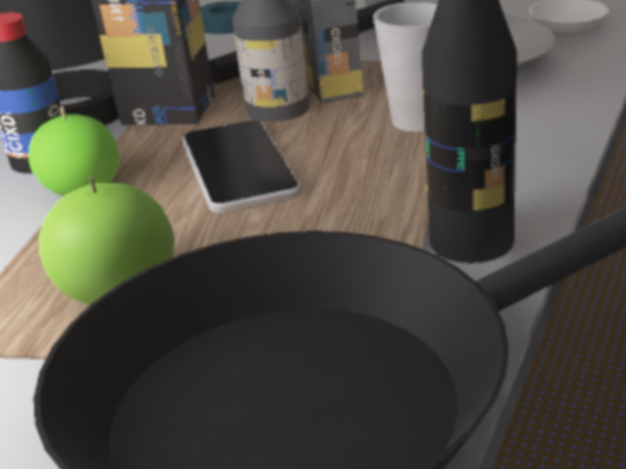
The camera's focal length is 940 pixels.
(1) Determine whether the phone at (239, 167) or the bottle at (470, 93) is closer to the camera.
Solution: bottle
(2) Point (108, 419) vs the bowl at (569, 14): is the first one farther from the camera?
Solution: No
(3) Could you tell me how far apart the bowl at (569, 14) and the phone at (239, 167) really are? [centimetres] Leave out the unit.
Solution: 48.2
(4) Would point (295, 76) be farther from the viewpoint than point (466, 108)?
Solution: Yes
